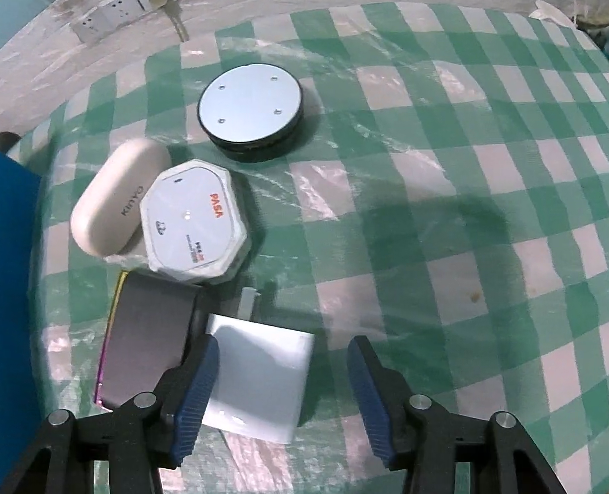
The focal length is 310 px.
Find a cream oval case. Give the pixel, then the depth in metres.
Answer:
(120, 197), 0.145 metres

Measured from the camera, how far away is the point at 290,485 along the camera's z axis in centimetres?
12.4

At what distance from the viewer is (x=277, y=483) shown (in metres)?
0.124

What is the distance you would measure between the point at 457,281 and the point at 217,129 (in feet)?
0.511

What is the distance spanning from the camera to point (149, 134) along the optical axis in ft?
0.603

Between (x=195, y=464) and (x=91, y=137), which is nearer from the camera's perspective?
(x=195, y=464)

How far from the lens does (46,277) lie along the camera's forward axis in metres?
0.161

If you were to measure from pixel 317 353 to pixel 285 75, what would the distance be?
160 millimetres

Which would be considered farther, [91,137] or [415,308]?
[91,137]

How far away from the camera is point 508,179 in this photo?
0.158 m

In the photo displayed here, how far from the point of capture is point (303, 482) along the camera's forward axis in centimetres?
12.4

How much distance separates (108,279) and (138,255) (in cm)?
2.6

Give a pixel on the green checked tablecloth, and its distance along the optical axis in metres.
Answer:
[493, 244], 0.151 metres

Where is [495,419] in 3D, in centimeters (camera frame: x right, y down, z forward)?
(5.5, 4.7, 6.2)

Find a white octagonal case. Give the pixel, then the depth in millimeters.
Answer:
(194,221), 152 millimeters

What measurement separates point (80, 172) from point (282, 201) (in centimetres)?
16.3

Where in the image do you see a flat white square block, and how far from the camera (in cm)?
(261, 377), 12.3 cm

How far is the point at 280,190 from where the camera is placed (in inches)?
6.45

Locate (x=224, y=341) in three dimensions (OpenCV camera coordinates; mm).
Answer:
(-36, 42, 128)

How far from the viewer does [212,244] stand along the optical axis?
14.8cm

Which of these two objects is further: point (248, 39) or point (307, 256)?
point (248, 39)
